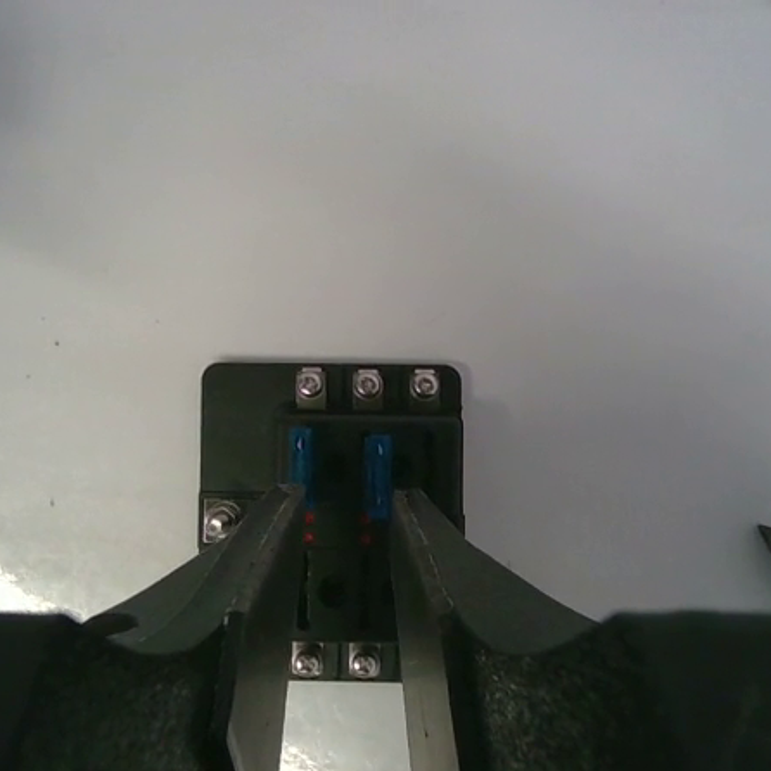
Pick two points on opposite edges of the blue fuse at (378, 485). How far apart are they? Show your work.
Real size ~ 2.1 cm
Opposite edges: (378, 434), (378, 521)
Size in the image = 521 - 434 = 87 px
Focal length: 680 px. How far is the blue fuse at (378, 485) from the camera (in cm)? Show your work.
Distance = focal length * real size / size in the image = 680 * 2.1 / 87 = 16.4 cm
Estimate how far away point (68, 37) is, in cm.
19.1
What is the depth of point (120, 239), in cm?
18.9
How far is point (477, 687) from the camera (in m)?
0.05
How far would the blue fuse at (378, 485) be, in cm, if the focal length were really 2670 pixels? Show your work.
Distance = focal length * real size / size in the image = 2670 * 2.1 / 87 = 64.4 cm
